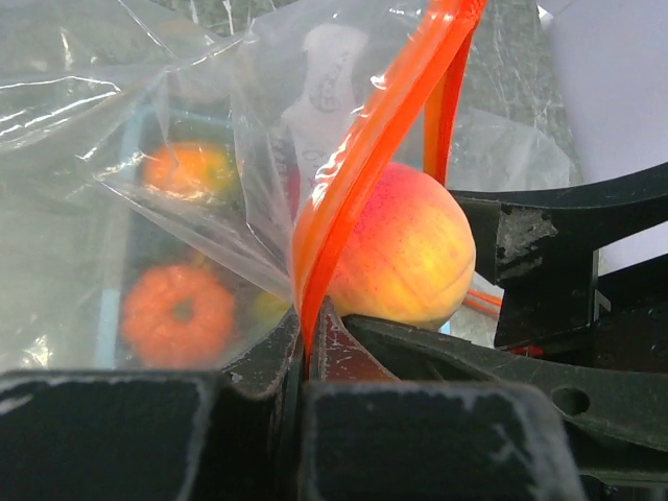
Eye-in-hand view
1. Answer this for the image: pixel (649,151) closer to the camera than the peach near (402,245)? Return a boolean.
false
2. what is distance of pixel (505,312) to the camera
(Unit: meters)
0.201
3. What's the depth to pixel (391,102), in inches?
4.2
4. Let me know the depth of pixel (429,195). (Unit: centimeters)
16.0
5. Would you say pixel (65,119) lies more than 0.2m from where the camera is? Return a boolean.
true
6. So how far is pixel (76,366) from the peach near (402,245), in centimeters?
30.2
